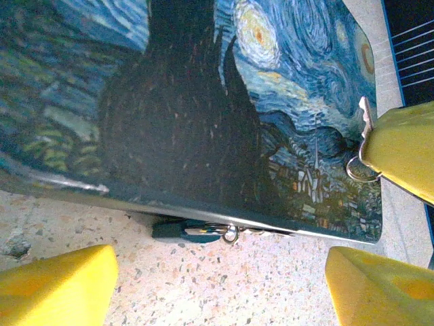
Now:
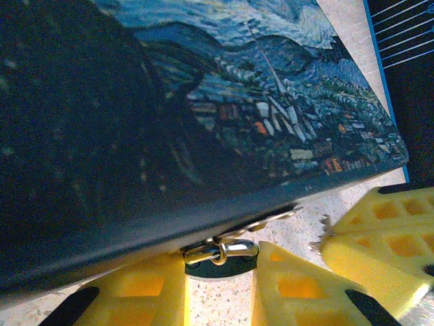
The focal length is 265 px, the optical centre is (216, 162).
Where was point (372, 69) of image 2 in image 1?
[393, 88]
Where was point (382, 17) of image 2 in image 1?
[402, 39]
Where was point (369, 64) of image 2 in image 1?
[391, 83]
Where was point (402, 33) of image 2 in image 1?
[421, 55]
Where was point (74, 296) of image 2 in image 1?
on the gripper
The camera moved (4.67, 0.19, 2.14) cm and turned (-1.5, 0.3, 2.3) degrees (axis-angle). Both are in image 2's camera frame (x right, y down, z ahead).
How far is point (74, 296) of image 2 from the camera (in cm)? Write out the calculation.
Same point in image 1: it moves with the camera, so can't triangulate
Depth ≈ 6.0 cm
